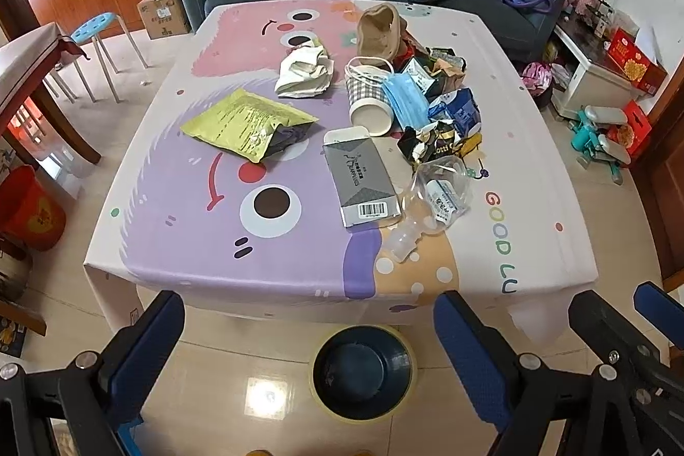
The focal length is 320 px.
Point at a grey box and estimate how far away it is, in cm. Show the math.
Position in the image: (361, 178)
Endpoints: (334, 182), (385, 168)
Size in the image = sqrt((385 - 334)^2 + (182 - 168)^2) = 53 px
Actual size ≈ 5.8 cm
Distance from the camera = focal length * actual size / size in the image = 320 * 5.8 / 53 = 35.0 cm
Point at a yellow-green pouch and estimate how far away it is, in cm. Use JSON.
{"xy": [245, 120], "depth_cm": 37.3}
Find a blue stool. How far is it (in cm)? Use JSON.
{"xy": [93, 30], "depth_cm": 117.3}
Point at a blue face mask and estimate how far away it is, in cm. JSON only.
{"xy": [405, 99], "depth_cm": 35.4}
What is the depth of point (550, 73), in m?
1.140
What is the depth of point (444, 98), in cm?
35.4
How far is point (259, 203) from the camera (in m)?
0.346
